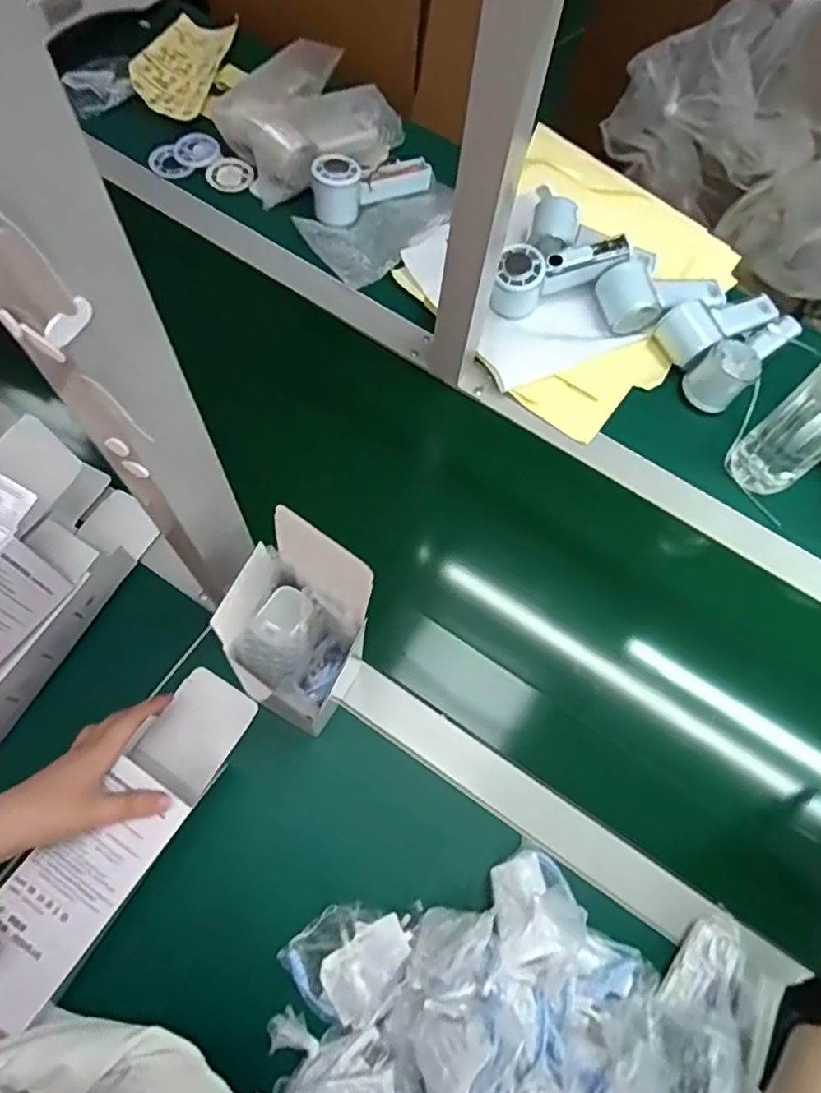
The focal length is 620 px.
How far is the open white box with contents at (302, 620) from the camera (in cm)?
41.8
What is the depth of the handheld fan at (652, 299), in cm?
69.1
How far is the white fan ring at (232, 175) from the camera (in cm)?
77.6
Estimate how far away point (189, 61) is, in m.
0.814
